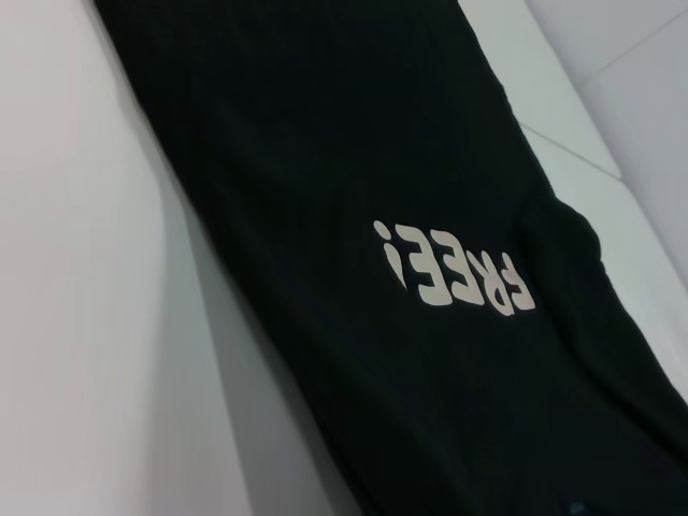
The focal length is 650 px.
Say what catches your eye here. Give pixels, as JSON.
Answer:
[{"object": "letters", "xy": [463, 284]}]

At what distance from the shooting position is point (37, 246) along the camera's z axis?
0.702 ft

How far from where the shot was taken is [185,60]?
0.999 ft

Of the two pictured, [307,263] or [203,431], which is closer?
[203,431]

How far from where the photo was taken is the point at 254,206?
11.49 inches

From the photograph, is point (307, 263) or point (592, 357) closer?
point (307, 263)

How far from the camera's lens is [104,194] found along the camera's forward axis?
24.5 cm

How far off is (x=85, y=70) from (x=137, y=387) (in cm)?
13.7

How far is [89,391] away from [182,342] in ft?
0.133

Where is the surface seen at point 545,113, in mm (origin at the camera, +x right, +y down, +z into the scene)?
(256, -182, 809)

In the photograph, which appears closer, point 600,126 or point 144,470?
point 144,470

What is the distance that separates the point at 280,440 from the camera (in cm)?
24.5

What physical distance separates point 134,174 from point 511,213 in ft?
1.116

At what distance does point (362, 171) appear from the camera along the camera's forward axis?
1.261ft

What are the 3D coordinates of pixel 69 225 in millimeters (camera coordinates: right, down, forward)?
(-92, -12, 227)

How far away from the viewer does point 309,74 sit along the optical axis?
39.8 centimetres

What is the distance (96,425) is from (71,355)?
23 millimetres

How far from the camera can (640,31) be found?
0.974 m
